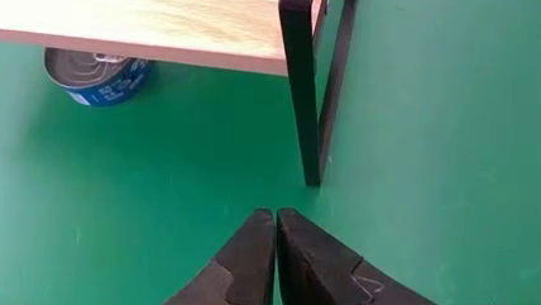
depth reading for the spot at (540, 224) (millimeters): 267
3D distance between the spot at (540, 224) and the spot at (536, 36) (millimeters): 146
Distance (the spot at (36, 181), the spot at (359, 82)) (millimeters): 272
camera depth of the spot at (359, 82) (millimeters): 322
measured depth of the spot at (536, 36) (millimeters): 320
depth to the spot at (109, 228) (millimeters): 297
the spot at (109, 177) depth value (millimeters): 314
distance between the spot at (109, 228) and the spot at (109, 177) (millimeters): 41
